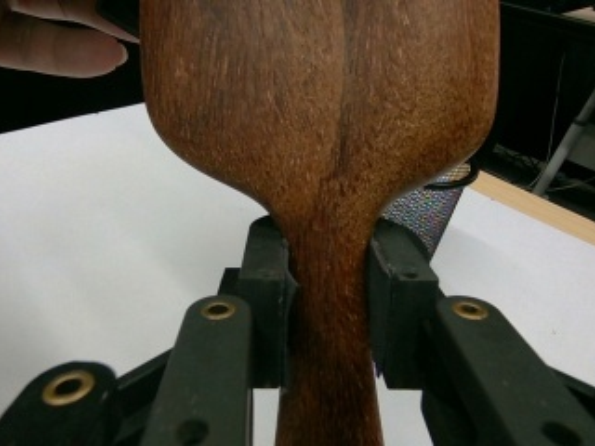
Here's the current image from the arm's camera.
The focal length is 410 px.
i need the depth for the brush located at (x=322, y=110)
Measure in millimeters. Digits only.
81
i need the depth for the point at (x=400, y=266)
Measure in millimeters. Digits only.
76
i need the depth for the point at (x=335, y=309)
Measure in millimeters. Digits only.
83
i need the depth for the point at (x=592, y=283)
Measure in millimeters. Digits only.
351
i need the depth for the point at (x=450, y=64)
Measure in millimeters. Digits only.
81
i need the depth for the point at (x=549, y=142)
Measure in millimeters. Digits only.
1760
